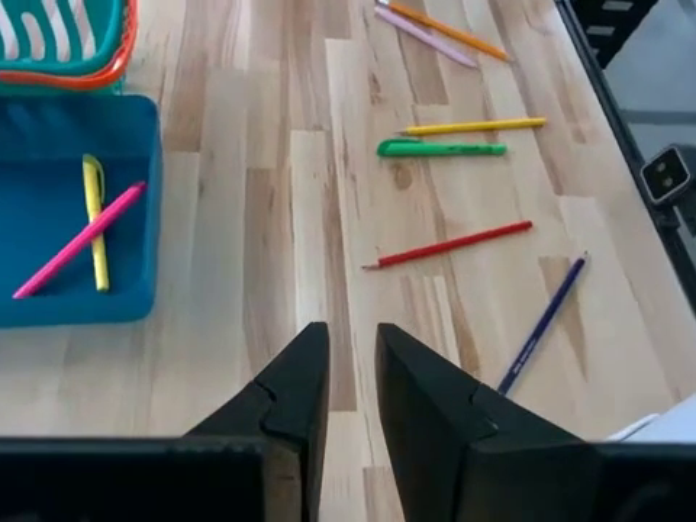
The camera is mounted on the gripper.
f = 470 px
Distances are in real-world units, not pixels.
**Question:** how far apart the spot at pixel (303, 490) and the spot at pixel (108, 387)
No need to be exact. Write numbers in words.
**Answer:** Three hundred thirty-two millimetres

**Question:** What is the Euclidean distance between the spot at pixel (376, 174) and the spot at pixel (463, 264)? No need to be exact. Write numbers in words.
**Answer:** One hundred twenty-three millimetres

**Question:** Which of the spot at pixel (376, 174) and the spot at pixel (303, 490) is the camera farther from?
**Answer:** The spot at pixel (376, 174)

**Question:** How far apart are the spot at pixel (139, 106) and the spot at pixel (35, 137) in real space, point to point? No need to be exact. Write numbers in words.
**Answer:** One hundred four millimetres

**Question:** Depth of the spot at pixel (108, 387) from the viewer? No need to be exact. Write numbers in words.
**Answer:** Three hundred forty-one millimetres

**Question:** Does the spot at pixel (48, 45) lie farther from the camera than the spot at pixel (139, 106)? Write 1 for yes and 0 for no.
**Answer:** 1

**Question:** What's the z-distance of the spot at pixel (35, 137) from the camera? No need to be exact. Write numbers in words.
**Answer:** Four hundred two millimetres

**Question:** More than 1000 millimetres between the camera and the spot at pixel (463, 264)? Write 1 for yes and 0 for no.
**Answer:** 0

